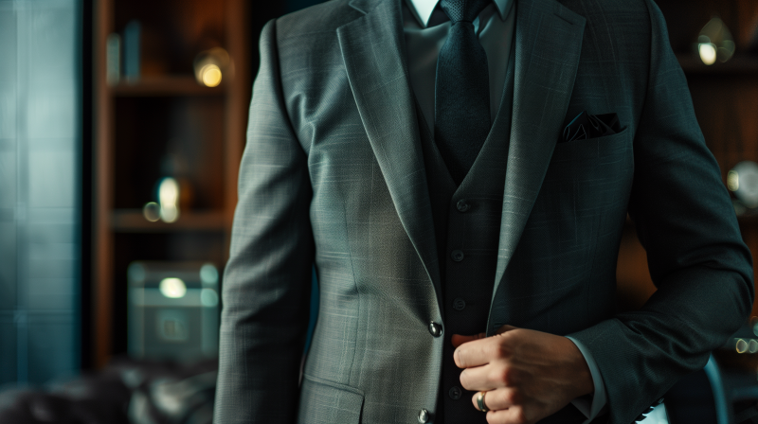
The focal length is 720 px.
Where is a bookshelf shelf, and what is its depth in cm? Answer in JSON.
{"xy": [158, 226], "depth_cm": 220.7}
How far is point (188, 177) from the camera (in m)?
2.43
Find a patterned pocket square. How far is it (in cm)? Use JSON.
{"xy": [590, 127], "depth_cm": 77.3}
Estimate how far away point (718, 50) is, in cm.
202.7
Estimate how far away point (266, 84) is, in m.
0.88
